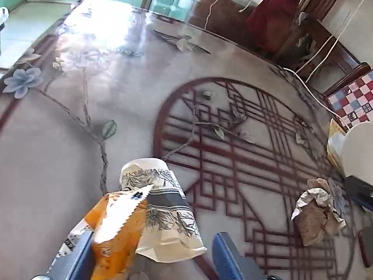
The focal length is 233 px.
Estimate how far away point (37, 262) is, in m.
0.175
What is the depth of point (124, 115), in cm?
28.8
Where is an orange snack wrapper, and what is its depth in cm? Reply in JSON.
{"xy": [117, 246], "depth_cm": 10.6}
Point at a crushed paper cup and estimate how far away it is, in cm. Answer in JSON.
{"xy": [162, 216], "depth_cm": 18.8}
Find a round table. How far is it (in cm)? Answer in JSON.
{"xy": [45, 189], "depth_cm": 21.1}
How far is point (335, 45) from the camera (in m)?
0.575
